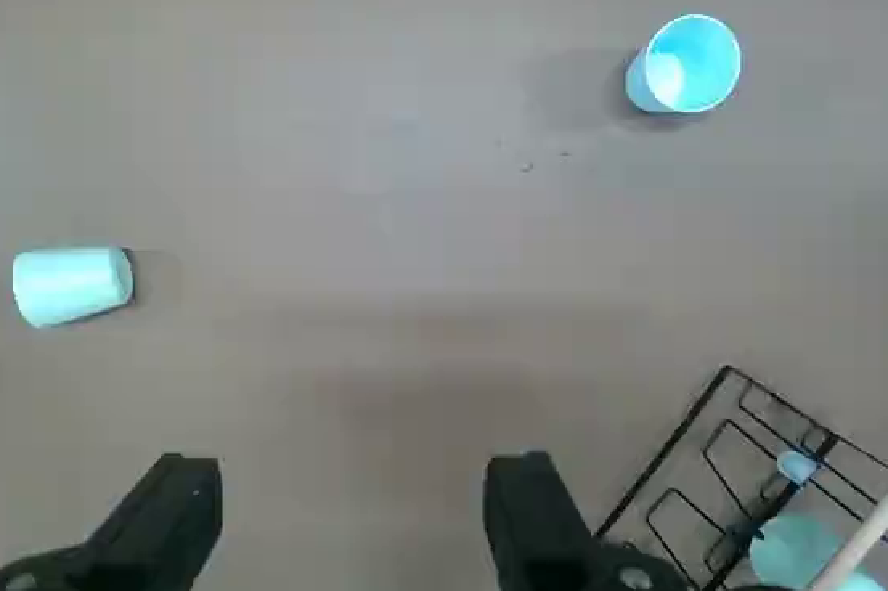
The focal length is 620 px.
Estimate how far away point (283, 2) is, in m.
0.577
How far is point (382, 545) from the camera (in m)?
0.641
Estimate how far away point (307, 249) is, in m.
0.605
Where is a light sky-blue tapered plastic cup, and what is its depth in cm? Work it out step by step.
Position in the image: (686, 71)
Edges: (683, 16), (683, 113)
Size in the image = 113 - 16 = 97 px
Real size ≈ 8.2 cm
Depth = focal length · real size / size in the image = 620 · 8.2 / 97 = 52.4 cm
